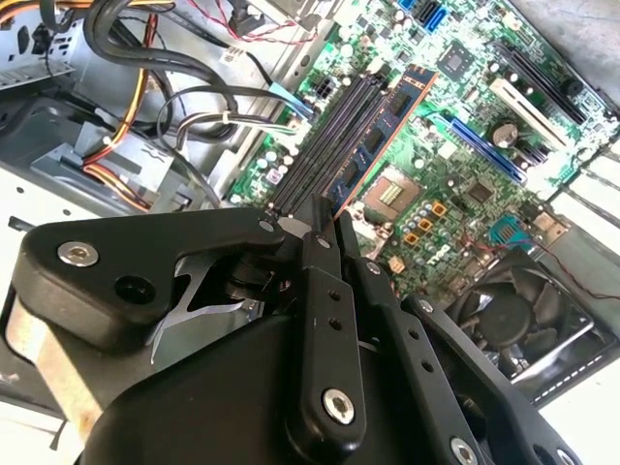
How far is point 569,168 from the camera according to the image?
1.100 feet

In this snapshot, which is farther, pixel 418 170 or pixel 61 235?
pixel 418 170

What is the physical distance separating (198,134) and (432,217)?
22.0cm

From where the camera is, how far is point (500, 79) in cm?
28.6

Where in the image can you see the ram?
(383,127)

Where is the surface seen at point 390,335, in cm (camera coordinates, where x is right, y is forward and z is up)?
(1.9, 8.9, -2.4)

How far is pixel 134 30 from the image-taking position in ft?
0.86

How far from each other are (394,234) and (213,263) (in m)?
0.28

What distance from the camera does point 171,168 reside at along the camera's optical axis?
0.33m

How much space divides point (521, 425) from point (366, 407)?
0.04m

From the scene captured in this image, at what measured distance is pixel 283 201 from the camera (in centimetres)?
33.1

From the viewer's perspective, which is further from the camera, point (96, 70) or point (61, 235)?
point (96, 70)

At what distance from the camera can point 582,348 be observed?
0.817 feet

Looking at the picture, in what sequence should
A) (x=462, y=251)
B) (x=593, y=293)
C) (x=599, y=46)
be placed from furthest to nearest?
(x=462, y=251) → (x=593, y=293) → (x=599, y=46)

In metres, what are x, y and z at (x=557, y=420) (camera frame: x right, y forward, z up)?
(0.167, 0.255, -0.127)

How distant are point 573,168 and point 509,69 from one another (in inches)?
4.57

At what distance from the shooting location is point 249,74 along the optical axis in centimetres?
29.1

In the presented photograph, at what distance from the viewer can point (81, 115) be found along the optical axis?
0.25 m
